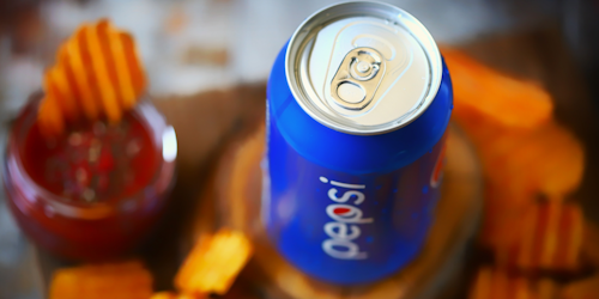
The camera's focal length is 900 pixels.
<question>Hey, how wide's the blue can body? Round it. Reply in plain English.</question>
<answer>Maybe 6 centimetres.</answer>
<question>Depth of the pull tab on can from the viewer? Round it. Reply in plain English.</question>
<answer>The depth is 31 centimetres.</answer>
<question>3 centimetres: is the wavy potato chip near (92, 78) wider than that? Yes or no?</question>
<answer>Yes.</answer>
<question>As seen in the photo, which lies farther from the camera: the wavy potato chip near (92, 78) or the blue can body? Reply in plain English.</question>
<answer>The wavy potato chip, it's more distant.</answer>
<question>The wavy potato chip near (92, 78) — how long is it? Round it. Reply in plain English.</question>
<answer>Roughly 6 centimetres at its longest.</answer>
